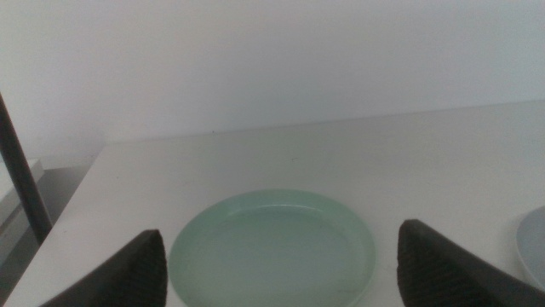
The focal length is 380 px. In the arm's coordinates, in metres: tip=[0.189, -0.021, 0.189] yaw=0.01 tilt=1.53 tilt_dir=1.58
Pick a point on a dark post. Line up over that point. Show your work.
Dark post: at (20, 170)
Where the gripper would land: below the picture
Gap right in the picture ≈ -0.272 m
Gap up in the picture ≈ 0.271 m
Picture right, in the arm's axes = (cos(yaw), sin(yaw)) = (cos(0.01), sin(0.01)) = (1.000, 0.010)
Picture up, in the arm's axes = (-sin(yaw), cos(yaw)) = (-0.010, 1.000)
Move = gap right · picture right + gap up · picture up = -0.272 · (1.000, 0.010) + 0.271 · (-0.010, 1.000) = (-0.275, 0.268) m
Target = tip + move = (0.189, -0.021) + (-0.275, 0.268) = (-0.086, 0.247) m
Length of the move = √((-0.275)² + 0.268²) = 0.384 m
Lined up already (within 0.02 m)? 0.384 ≥ 0.02, so no
